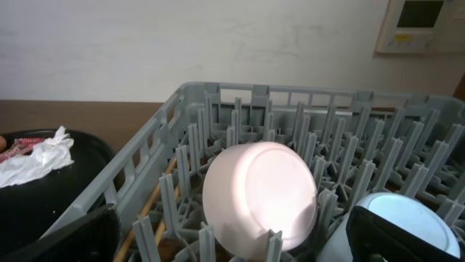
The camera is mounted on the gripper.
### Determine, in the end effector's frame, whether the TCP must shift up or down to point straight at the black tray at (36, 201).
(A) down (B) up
(A)

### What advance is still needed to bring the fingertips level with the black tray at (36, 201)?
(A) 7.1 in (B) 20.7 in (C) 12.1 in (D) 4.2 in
(A)

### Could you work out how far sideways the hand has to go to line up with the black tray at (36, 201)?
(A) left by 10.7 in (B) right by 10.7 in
(A)

